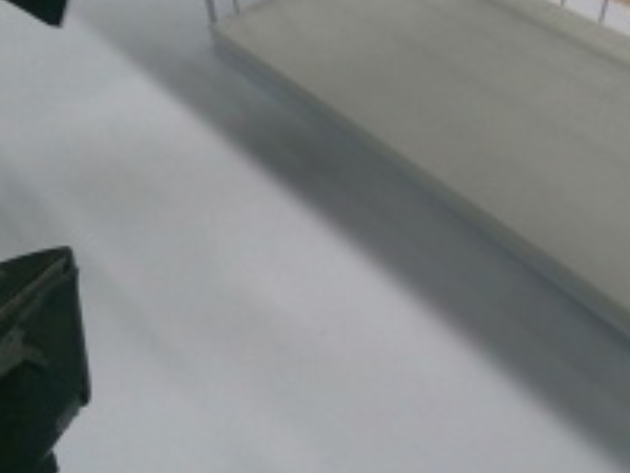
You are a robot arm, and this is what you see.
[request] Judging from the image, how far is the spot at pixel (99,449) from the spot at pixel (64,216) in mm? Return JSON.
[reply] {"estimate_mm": 120}
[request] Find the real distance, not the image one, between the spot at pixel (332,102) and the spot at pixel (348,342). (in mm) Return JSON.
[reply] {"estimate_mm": 131}
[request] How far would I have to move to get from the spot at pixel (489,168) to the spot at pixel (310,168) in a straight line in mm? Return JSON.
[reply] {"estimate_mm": 85}
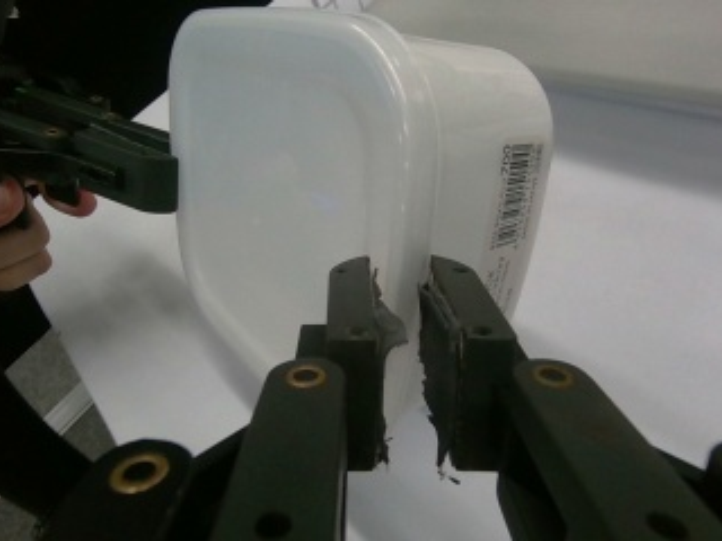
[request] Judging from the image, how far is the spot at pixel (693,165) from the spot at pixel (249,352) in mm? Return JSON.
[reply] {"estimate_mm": 212}
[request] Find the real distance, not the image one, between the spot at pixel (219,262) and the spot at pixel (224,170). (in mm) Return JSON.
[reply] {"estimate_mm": 37}
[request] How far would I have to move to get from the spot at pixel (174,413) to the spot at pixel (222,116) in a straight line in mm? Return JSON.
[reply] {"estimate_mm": 157}
